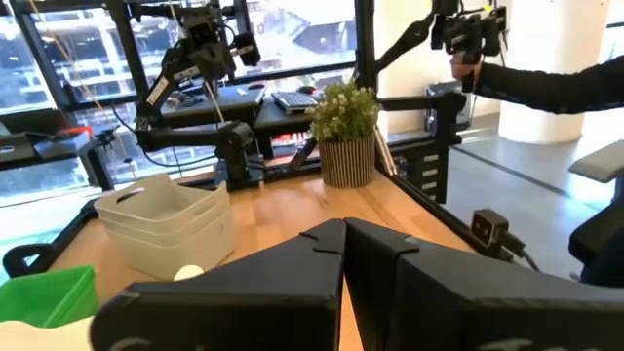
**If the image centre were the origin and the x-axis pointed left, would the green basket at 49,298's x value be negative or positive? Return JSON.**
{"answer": "positive"}

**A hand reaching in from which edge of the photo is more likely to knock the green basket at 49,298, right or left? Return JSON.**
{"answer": "left"}

